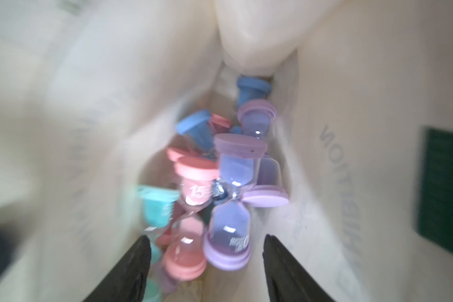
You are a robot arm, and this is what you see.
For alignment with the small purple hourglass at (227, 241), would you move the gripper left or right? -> Right.
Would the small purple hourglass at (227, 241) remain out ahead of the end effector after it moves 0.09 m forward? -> No
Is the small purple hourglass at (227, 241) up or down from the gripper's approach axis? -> Down.
